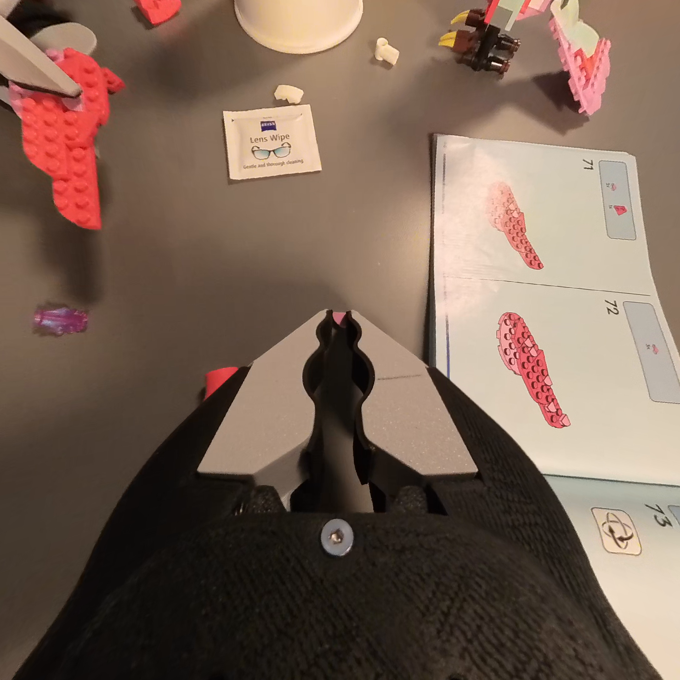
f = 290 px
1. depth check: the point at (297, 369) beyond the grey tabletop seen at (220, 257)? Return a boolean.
False
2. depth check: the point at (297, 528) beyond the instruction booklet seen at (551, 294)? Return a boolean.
False
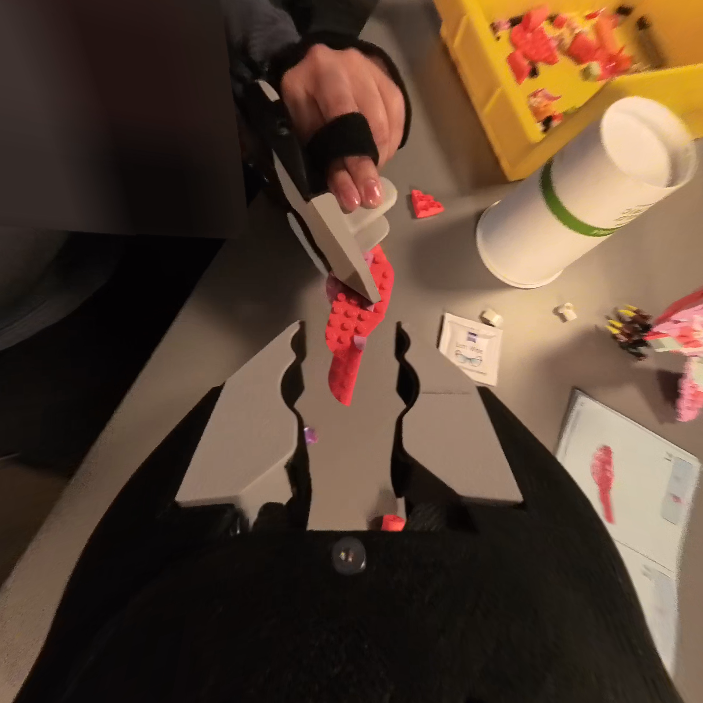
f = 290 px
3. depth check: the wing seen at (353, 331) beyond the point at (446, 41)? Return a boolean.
False
